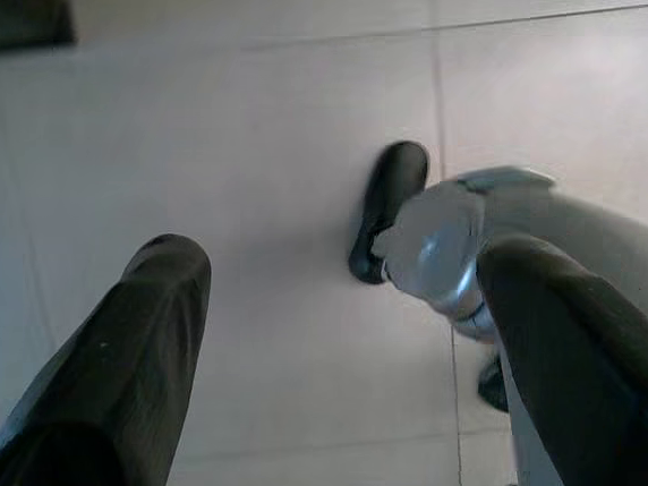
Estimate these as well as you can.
Of pixel (194, 273) and pixel (516, 93), is the latter farther from the camera? Write 1 for yes and 0 for no.
Answer: 1
Need to know how much deeper pixel (363, 265) is than pixel (154, 258). No need to be exact.
Answer: 52 cm
depth check: pixel (358, 248) beyond pixel (164, 423)? Write 1 for yes and 0 for no.
Answer: 1
